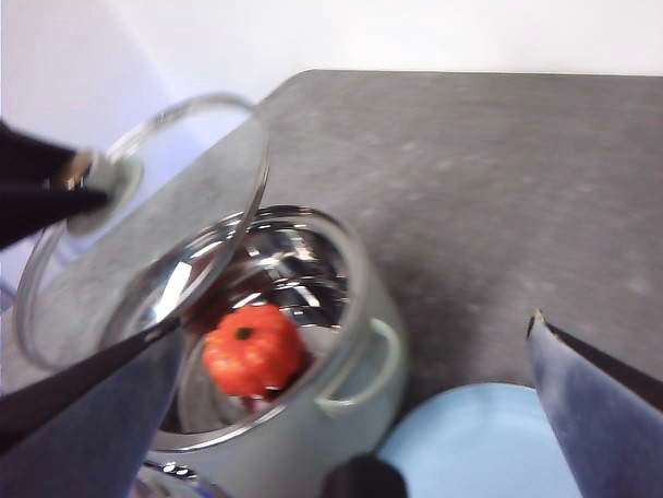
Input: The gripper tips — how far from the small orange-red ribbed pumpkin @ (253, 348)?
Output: 283mm
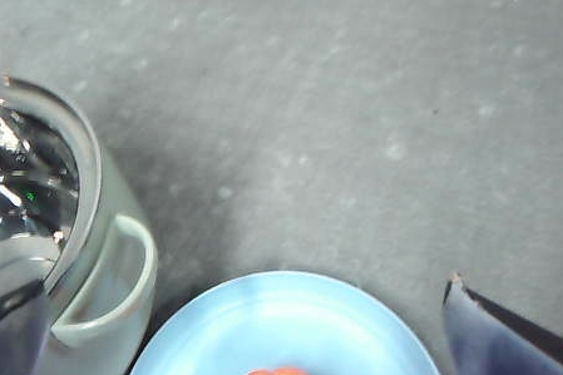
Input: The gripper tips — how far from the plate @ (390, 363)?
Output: 260mm
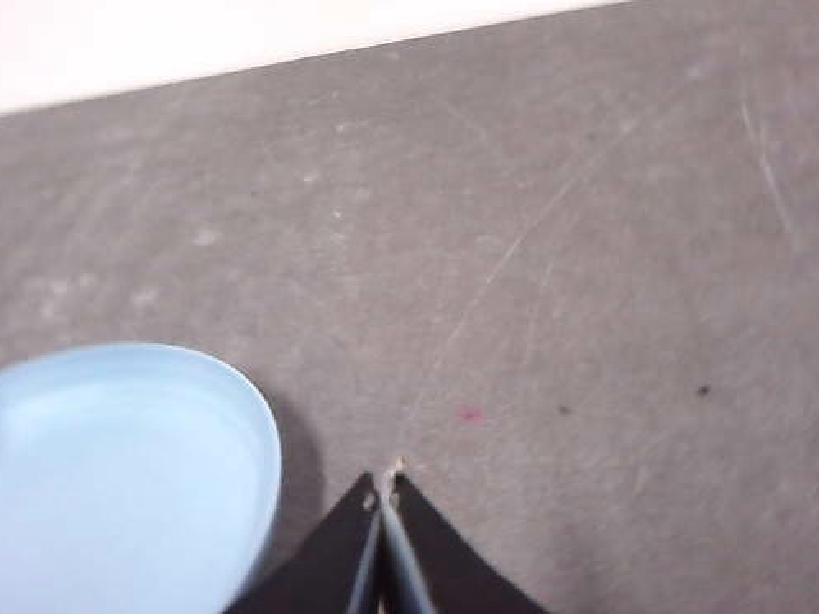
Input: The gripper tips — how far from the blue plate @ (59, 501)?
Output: 218mm
